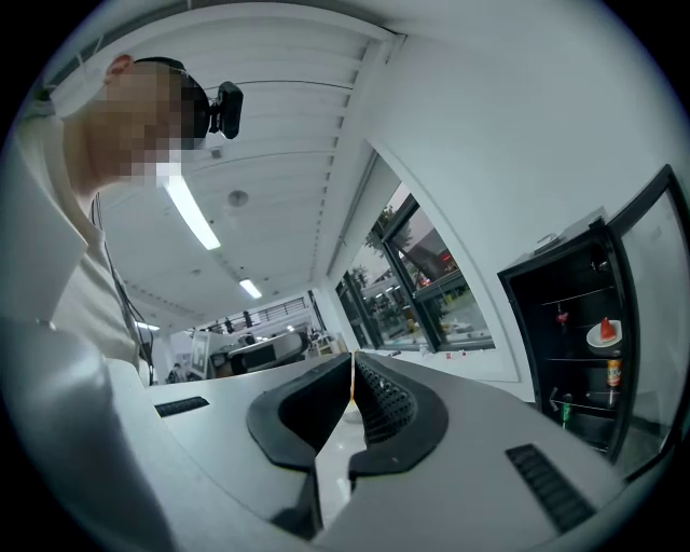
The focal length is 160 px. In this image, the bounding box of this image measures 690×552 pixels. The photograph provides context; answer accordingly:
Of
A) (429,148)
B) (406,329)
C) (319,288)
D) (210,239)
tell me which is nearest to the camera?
(429,148)

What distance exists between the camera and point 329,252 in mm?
3291

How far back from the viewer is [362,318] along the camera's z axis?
10.315 feet

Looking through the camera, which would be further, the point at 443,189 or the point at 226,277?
the point at 226,277

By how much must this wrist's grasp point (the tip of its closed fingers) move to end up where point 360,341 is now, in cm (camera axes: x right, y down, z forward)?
(14.8, 156.0, 355.7)

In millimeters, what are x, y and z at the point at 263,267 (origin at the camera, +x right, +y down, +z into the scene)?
(-1852, -104, 3049)

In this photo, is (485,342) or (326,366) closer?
(326,366)

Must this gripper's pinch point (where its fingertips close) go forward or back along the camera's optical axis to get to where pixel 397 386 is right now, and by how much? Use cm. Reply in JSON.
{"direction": "back", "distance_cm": 4.0}

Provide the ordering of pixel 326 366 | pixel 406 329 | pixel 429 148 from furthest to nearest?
pixel 406 329
pixel 429 148
pixel 326 366

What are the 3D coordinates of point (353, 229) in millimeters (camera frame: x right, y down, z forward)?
(-23, -660, 2386)

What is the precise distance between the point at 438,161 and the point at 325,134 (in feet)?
3.973

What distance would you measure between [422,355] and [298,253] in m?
2.813

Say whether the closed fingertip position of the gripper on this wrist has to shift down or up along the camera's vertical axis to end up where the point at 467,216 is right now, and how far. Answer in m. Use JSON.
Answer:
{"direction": "up", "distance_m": 0.375}

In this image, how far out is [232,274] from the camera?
8.513 feet

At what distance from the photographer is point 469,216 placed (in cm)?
77.2

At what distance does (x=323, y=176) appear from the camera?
1838mm

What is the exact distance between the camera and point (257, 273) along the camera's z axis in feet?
10.188

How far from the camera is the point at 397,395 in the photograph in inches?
2.59

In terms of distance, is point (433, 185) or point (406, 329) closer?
point (433, 185)

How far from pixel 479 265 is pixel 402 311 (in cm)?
144.4

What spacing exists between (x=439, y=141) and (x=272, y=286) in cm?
416.6

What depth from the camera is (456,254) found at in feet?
2.954

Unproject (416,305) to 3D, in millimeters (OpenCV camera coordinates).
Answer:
(696, 367, 1739)

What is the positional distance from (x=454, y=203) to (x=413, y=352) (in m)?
1.866

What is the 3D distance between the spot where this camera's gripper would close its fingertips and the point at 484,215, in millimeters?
972

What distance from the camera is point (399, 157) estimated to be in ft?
3.435

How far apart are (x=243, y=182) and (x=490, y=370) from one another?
107.31 inches
